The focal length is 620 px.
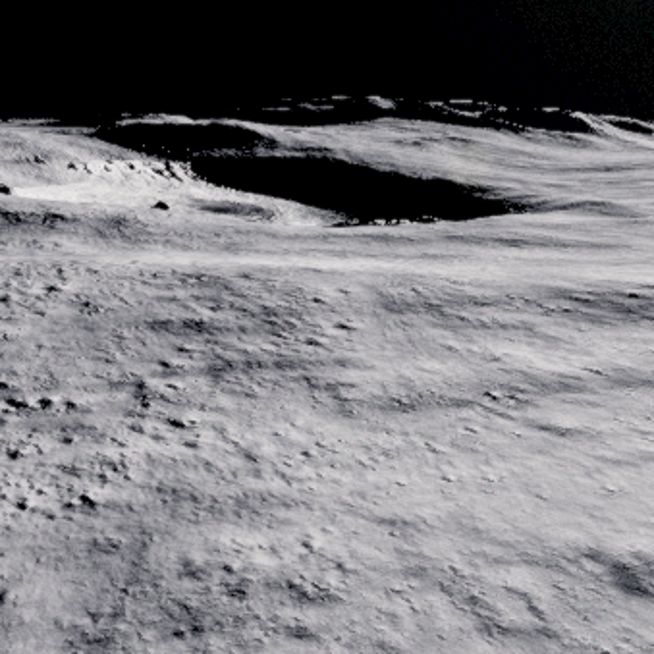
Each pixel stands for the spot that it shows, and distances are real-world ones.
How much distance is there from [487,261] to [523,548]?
2021 inches

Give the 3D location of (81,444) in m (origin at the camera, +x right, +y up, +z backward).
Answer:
(-7.85, -3.77, -21.44)

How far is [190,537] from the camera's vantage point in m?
15.4

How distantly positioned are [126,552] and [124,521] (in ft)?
5.08

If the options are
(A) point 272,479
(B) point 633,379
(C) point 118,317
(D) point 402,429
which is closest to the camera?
(A) point 272,479

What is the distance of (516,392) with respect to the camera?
78.6 ft

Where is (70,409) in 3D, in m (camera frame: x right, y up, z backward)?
(-9.32, -2.99, -24.24)

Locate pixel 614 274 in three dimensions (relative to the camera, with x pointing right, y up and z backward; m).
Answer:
(23.14, 4.16, -47.15)

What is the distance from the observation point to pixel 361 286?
4287 cm

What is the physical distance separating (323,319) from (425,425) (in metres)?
15.0

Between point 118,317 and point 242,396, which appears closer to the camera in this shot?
point 242,396

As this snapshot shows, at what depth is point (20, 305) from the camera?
1475 inches

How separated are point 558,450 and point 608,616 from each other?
25.3 ft

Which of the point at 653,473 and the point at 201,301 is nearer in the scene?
the point at 653,473

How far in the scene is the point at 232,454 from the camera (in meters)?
20.0

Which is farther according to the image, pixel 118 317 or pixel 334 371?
pixel 118 317

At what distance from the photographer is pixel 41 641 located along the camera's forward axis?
12.4 metres

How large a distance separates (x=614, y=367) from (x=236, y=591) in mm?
20006

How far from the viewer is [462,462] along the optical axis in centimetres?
1817

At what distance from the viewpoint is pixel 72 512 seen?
17.3 m

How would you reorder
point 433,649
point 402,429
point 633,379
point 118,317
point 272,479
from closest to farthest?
point 433,649 < point 272,479 < point 402,429 < point 633,379 < point 118,317

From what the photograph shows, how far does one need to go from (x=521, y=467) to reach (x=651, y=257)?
5682 cm

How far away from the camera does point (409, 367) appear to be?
90.2 feet
